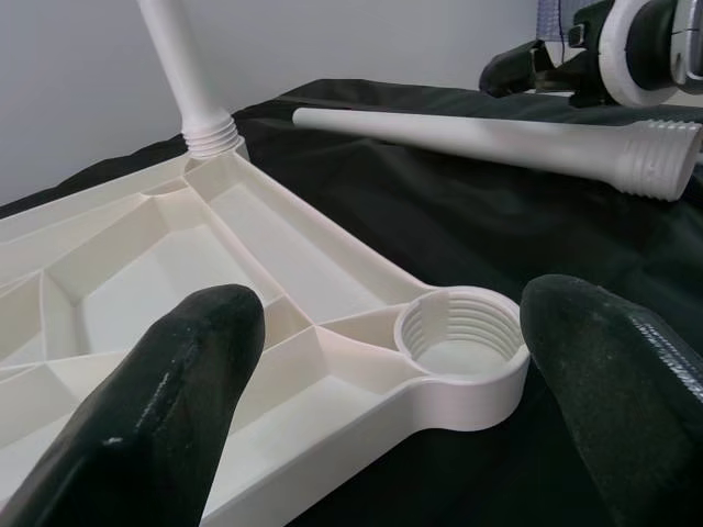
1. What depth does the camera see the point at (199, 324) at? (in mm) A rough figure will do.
approx. 73 millimetres
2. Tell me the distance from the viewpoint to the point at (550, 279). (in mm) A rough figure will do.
approx. 92 millimetres
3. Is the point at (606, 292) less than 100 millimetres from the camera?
yep
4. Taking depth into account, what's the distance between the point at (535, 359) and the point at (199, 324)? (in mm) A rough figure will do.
approx. 72 millimetres
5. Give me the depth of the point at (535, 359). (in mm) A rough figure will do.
approx. 99 millimetres
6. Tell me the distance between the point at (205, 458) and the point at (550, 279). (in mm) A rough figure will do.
approx. 74 millimetres
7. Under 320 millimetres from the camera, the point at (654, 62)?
yep
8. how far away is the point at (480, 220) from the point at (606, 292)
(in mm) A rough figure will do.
approx. 233 millimetres
